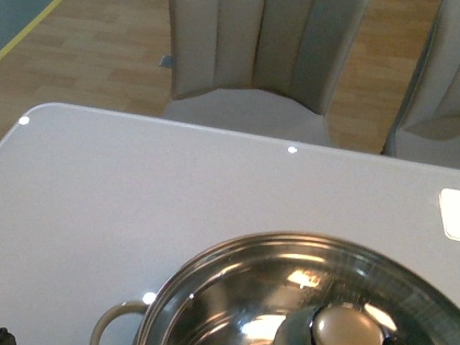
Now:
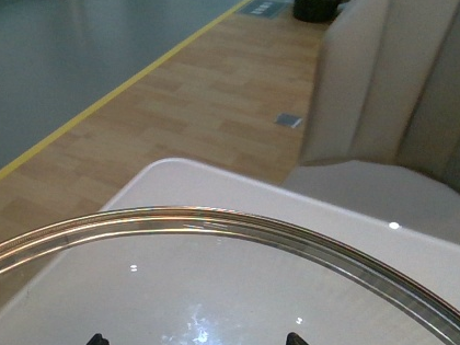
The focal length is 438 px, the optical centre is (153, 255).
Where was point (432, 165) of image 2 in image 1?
[280, 85]
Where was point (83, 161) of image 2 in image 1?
out of view
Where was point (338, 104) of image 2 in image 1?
[195, 40]
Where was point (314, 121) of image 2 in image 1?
[177, 58]
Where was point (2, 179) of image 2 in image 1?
out of view
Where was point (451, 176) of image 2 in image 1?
[295, 92]
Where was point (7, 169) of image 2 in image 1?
out of view
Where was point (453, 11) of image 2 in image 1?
out of view
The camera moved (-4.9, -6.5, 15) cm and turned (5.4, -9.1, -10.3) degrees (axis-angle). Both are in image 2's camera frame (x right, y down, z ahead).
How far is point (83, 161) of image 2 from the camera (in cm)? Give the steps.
In image 1: out of view, so can't triangulate
Depth by eye ≈ 199.7 cm
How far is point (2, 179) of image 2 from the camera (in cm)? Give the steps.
In image 1: out of view, so can't triangulate
Depth by eye ≈ 190.6 cm
